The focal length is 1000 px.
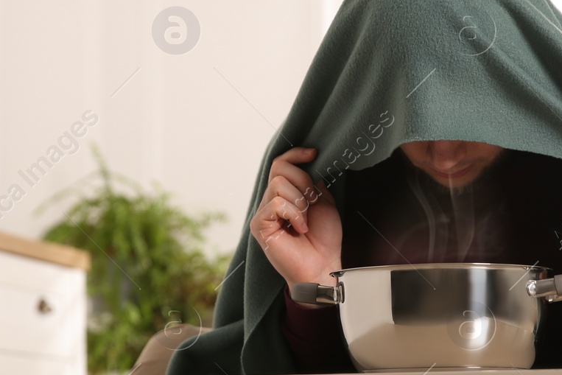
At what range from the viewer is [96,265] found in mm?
3011

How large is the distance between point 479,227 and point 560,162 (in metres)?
0.11

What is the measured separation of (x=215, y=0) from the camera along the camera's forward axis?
3.14 meters

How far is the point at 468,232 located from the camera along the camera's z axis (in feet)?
3.26

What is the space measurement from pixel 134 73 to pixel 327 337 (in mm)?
2358

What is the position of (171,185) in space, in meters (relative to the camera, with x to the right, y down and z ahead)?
(-0.34, -0.01, 3.11)

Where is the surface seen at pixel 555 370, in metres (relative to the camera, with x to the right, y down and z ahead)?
(0.17, 0.11, 0.61)

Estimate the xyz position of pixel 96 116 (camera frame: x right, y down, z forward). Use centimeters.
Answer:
(-58, -23, 320)

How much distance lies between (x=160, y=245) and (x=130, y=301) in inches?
8.4

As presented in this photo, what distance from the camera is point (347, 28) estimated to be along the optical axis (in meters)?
0.88

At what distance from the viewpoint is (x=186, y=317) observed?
2736 mm

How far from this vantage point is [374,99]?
0.82 metres

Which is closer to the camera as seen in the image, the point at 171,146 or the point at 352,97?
the point at 352,97

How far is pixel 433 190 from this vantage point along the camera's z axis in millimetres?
993

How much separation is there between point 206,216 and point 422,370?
92.0 inches

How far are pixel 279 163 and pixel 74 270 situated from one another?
1690 mm

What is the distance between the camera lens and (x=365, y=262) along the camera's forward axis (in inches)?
40.5

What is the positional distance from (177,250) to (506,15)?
2.23 metres

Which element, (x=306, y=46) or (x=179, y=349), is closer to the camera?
(x=179, y=349)

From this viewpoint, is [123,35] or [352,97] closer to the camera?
[352,97]

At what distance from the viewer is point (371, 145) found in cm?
84
